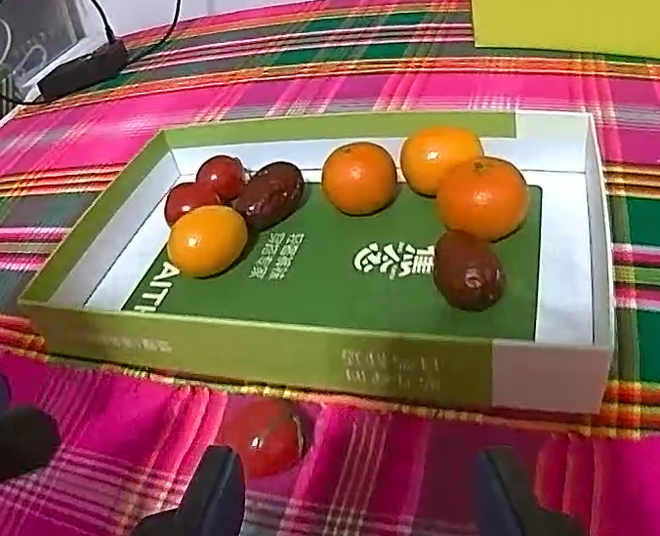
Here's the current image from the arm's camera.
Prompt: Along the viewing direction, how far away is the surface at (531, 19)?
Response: 40.2 centimetres

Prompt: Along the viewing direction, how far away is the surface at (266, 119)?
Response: 32.3 centimetres

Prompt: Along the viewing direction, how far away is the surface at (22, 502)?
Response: 21.1 centimetres

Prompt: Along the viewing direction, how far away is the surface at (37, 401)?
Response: 25.2 centimetres

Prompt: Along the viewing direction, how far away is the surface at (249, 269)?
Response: 28.4 centimetres

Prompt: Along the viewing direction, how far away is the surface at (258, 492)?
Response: 19.7 centimetres

